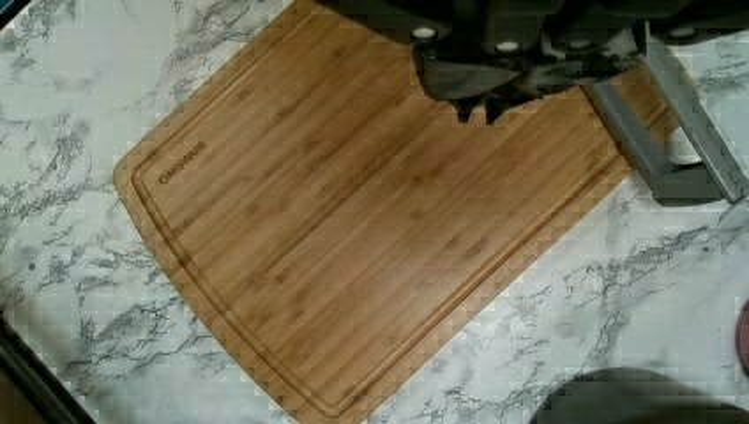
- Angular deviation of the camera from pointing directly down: 8 deg
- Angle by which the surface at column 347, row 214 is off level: 2 deg
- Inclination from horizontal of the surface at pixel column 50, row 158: 0 deg
